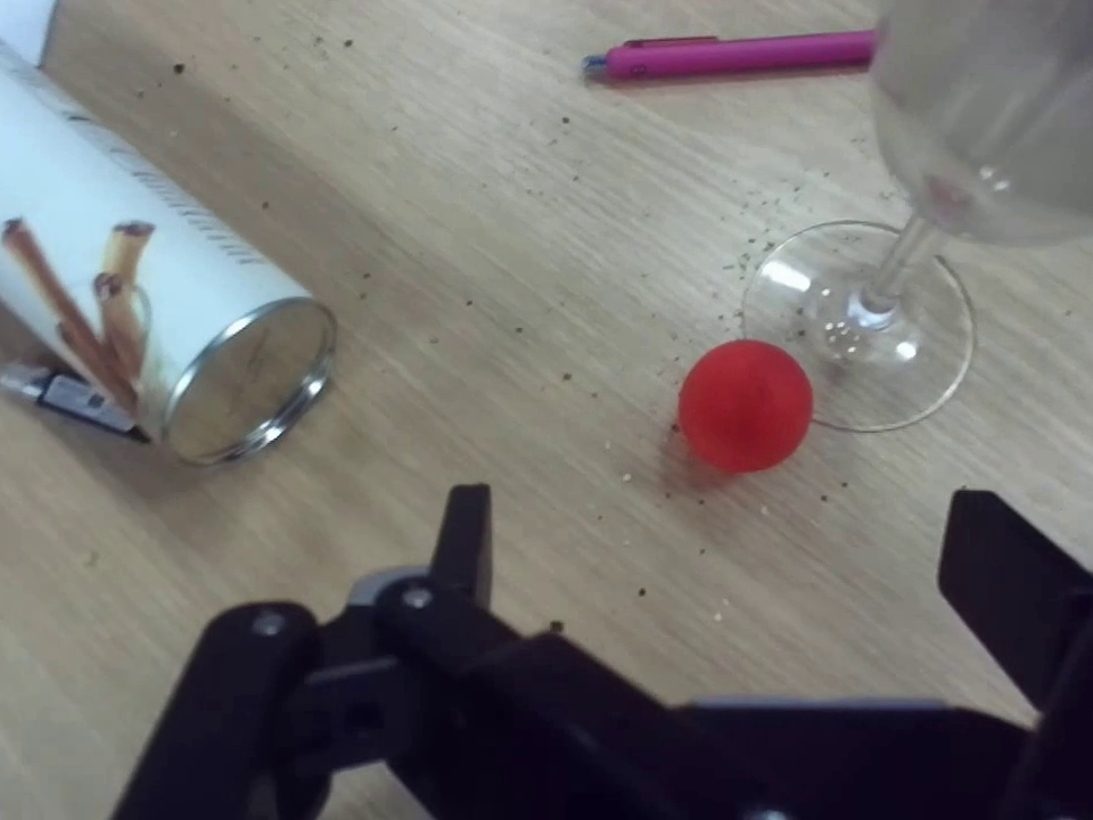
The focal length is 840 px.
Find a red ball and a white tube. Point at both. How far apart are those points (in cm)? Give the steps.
Red ball: at (744, 406), depth: about 25.8 cm
White tube: at (90, 216), depth: about 26.8 cm
Offset in the image plane: about 21.6 cm
Depth offset = 26.8 - 25.8 = 1.0 cm
Distance = sqrt(offset in the image plane^2 + depth offset^2) = sqrt(21.6^2 + 1.0^2) = 21.6 cm
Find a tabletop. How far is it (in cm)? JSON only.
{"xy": [478, 308], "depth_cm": 31.8}
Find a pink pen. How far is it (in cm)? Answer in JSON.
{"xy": [752, 56], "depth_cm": 33.3}
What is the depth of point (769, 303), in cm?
31.4
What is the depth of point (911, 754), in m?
0.09
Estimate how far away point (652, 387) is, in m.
0.31
